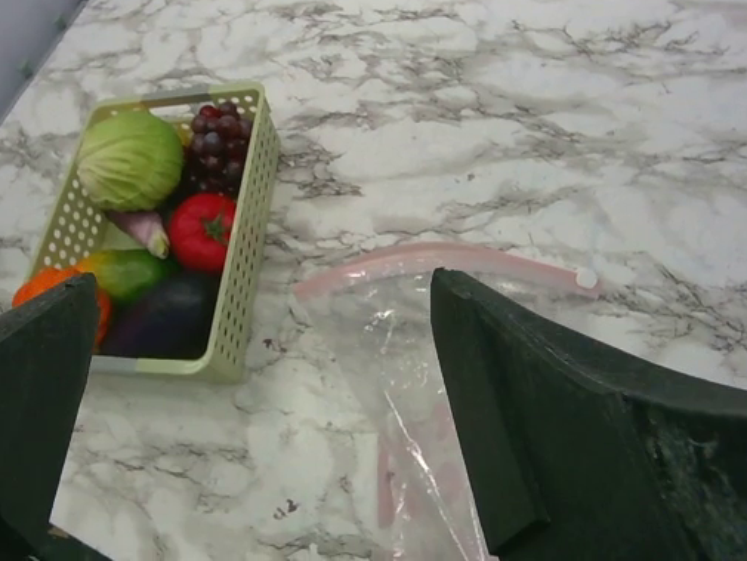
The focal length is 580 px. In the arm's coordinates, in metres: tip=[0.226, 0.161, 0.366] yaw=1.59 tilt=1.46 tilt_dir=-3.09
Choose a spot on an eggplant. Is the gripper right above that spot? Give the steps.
Eggplant: at (167, 324)
Where the gripper would land: (423, 487)
Gap right in the image ≈ -0.186 m
Gap up in the image ≈ 0.125 m
Image right, in the arm's axes = (cos(yaw), sin(yaw)) = (cos(1.59), sin(1.59)) = (-0.019, 1.000)
Image up, in the arm's axes = (-sin(yaw), cos(yaw)) = (-1.000, -0.019)
Move = gap right * image right + gap up * image up = -0.186 * (-0.019, 1.000) + 0.125 * (-1.000, -0.019) = (-0.121, -0.188) m
Goal = tip + move = (0.226, 0.161) + (-0.121, -0.188) = (0.105, -0.027) m
Length of the move = sqrt((-0.121)^2 + (-0.188)^2) = 0.224 m
Lined up (within 0.02 m)? 0.224 >= 0.02, so no
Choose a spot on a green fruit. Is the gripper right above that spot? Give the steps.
Green fruit: at (124, 273)
Where the gripper would land: (423, 487)
Gap right in the image ≈ -0.244 m
Gap up in the image ≈ 0.189 m
Image right, in the arm's axes = (cos(yaw), sin(yaw)) = (cos(1.59), sin(1.59)) = (-0.019, 1.000)
Image up, in the arm's axes = (-sin(yaw), cos(yaw)) = (-1.000, -0.019)
Move = gap right * image right + gap up * image up = -0.244 * (-0.019, 1.000) + 0.189 * (-1.000, -0.019) = (-0.184, -0.248) m
Goal = tip + move = (0.226, 0.161) + (-0.184, -0.248) = (0.042, -0.087) m
Length of the move = sqrt((-0.184)^2 + (-0.248)^2) = 0.309 m
Lined up (within 0.02 m)? 0.309 >= 0.02, so no
